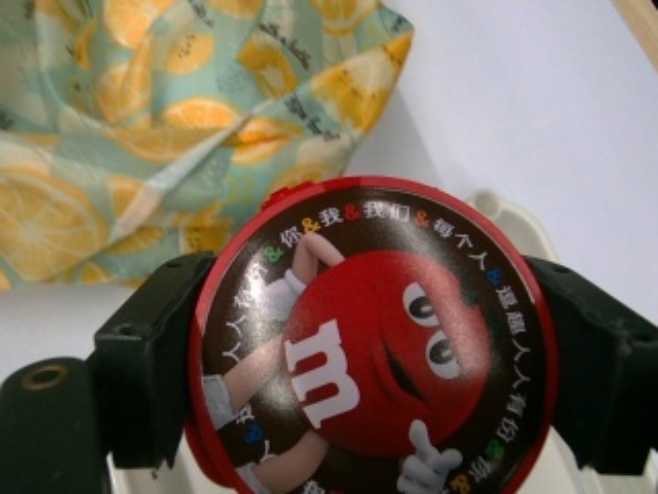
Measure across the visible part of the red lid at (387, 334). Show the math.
True size ≈ 6.1 cm
Edges: (194, 334), (552, 334)
Apparent size = 552 - 194 = 358 px
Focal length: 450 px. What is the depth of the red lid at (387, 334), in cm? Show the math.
Distance = focal length × true size / apparent size = 450 × 6.1 / 358 = 7.7 cm
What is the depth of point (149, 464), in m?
0.066
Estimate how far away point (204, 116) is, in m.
0.236
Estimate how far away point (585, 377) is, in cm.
7.0
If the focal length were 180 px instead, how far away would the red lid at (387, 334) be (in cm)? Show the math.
Distance = focal length × true size / apparent size = 180 × 6.1 / 358 = 3.1 cm
